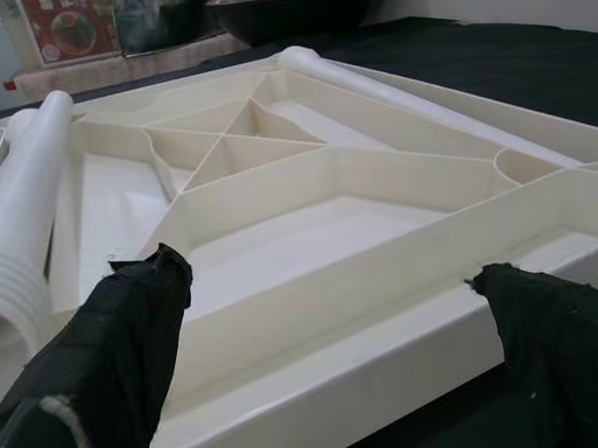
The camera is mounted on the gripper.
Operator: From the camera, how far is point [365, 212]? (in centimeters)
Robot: roughly 24.3 centimeters
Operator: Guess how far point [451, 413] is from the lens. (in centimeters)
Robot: roughly 14.4 centimeters
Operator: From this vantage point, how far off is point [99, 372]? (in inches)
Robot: roughly 2.5 inches
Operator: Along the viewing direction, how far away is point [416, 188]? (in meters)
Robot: roughly 0.237 meters
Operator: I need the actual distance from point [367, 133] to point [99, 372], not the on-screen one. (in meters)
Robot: roughly 0.309 meters
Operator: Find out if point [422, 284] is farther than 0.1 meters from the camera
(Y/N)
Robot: Y
